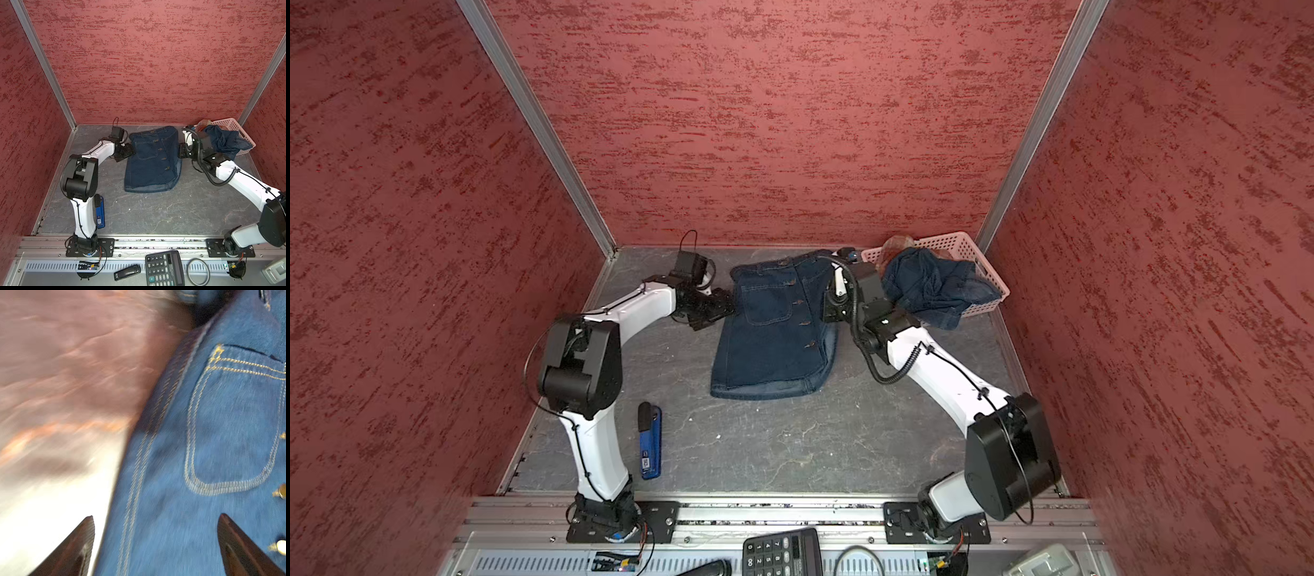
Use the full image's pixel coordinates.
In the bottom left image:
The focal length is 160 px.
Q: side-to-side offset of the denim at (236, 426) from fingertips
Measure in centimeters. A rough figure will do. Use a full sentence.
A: The side-to-side move that centers the gripper on the denim at (236, 426) is 7 centimeters right.
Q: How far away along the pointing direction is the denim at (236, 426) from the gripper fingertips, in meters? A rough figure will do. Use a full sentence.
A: Along the tool axis, the denim at (236, 426) sits beyond the tool tip by 0.07 meters.
